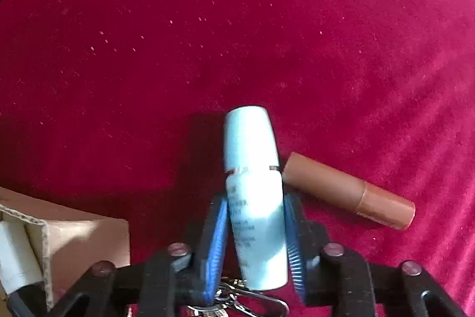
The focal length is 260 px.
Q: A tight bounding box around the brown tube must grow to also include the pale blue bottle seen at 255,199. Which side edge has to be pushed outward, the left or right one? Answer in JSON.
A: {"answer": "left"}
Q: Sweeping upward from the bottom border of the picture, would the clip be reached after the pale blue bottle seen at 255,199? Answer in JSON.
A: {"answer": "no"}
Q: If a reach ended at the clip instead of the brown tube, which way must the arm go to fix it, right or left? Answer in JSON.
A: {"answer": "right"}
